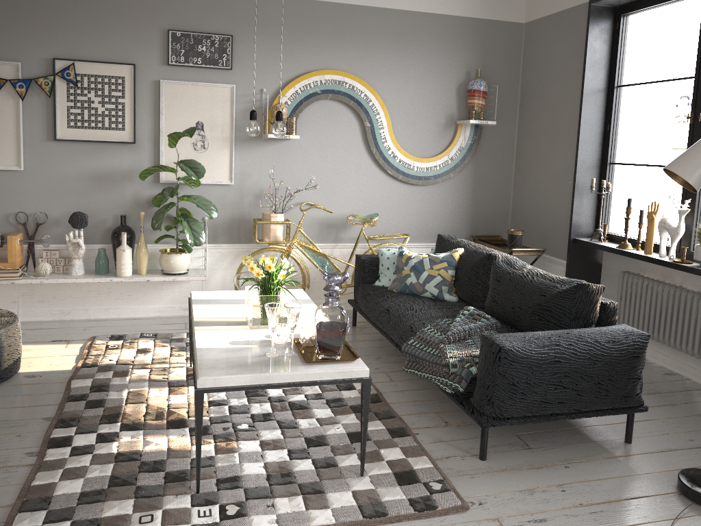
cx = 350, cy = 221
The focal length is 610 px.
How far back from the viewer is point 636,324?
14.4 ft

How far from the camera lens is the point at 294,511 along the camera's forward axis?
236 centimetres

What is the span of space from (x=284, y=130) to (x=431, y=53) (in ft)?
8.81

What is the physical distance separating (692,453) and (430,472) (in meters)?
1.37

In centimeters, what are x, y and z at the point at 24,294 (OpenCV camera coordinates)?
(-251, 56, 467)

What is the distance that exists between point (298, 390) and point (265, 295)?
0.81m

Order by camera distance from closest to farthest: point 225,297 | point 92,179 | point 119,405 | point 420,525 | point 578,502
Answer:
point 420,525
point 578,502
point 119,405
point 225,297
point 92,179

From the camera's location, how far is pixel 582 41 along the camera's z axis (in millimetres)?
4732

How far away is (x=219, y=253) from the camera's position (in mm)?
5033

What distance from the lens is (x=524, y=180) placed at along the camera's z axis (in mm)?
5499

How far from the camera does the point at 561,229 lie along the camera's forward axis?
4978 millimetres

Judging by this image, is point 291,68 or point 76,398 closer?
point 76,398

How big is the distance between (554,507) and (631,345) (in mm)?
900

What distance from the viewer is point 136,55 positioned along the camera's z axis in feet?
15.3

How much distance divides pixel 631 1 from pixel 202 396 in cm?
408

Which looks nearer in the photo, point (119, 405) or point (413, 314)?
point (119, 405)

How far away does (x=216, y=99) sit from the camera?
4.85 metres

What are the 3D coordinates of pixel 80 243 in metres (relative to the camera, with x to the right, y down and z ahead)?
(-2.01, 0.16, 4.52)

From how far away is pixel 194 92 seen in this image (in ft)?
15.7

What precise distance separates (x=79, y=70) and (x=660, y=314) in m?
4.57

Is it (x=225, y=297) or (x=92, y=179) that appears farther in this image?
(x=92, y=179)

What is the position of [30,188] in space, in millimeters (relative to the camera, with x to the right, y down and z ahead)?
(-2422, -254, 4584)

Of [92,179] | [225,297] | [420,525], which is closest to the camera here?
[420,525]
